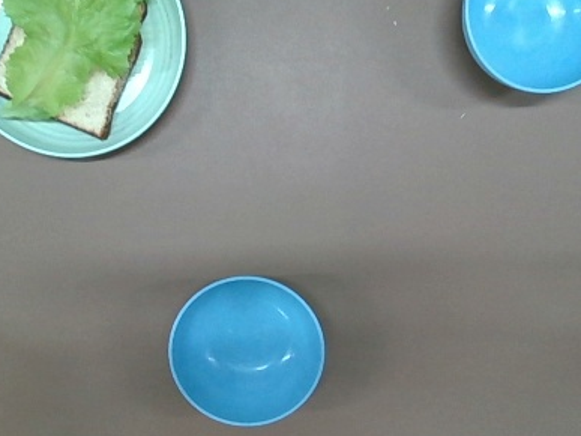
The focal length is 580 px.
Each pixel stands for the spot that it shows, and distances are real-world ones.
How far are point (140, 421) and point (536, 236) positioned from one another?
0.417m

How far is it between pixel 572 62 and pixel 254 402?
404 millimetres

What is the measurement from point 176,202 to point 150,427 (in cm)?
22.2

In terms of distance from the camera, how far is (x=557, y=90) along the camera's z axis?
1.619ft

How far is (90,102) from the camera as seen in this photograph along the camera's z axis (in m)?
0.502

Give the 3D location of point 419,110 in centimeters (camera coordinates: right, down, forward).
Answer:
(11.5, -9.5, 53.2)

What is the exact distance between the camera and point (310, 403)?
555mm

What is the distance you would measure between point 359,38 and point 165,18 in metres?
0.168

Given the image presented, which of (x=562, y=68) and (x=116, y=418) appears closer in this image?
(x=562, y=68)

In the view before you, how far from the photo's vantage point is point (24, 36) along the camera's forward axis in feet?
1.605

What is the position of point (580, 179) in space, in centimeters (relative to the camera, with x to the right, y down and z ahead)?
(26.6, -3.4, 54.4)

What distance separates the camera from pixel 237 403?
515 millimetres

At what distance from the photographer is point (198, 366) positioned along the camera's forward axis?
0.522 m

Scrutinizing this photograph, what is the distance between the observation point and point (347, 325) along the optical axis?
0.549 metres

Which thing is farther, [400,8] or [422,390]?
[422,390]

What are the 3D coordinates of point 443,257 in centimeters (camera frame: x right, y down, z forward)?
(14.2, 3.8, 54.6)

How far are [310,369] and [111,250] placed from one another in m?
0.211

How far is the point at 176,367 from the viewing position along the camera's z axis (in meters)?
0.500

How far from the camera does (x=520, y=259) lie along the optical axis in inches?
21.62

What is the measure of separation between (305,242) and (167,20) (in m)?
0.228
